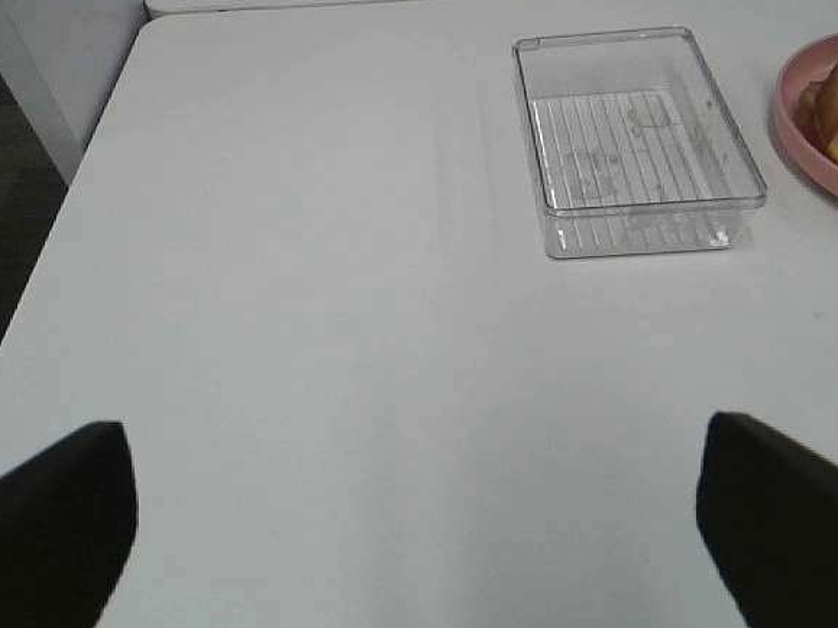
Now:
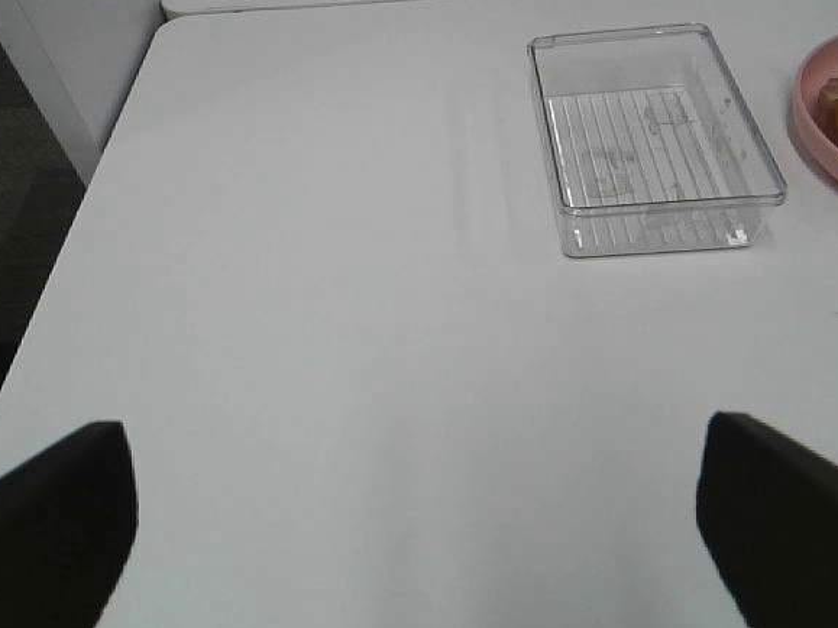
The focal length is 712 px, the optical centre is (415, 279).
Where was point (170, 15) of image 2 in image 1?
[154, 14]
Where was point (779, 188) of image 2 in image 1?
[760, 191]
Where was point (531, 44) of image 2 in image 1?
[516, 46]
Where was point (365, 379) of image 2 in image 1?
[350, 380]
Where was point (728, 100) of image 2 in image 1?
[710, 103]
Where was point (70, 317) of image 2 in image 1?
[52, 318]
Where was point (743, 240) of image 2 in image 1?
[724, 242]
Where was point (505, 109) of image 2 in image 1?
[490, 110]
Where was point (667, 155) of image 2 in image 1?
[650, 157]
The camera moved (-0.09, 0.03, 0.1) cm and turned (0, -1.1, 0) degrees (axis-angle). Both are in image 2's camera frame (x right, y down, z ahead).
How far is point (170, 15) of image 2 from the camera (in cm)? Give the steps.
In image 1: (154, 14)
Lens distortion: small
With the camera's turn undone = (154, 14) rotated by (0, 1.1, 0) degrees = (169, 16)
Disparity in x = 169 - 170 = -1 px, too small to triangulate
Depth ≈ 71.1 cm
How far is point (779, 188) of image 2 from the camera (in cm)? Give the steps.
In image 1: (760, 191)
Lens distortion: small
With the camera's turn undone = (760, 191) rotated by (0, 1.1, 0) degrees = (777, 190)
Disparity in x = 777 - 779 = -2 px, too small to triangulate
Depth ≈ 42.7 cm
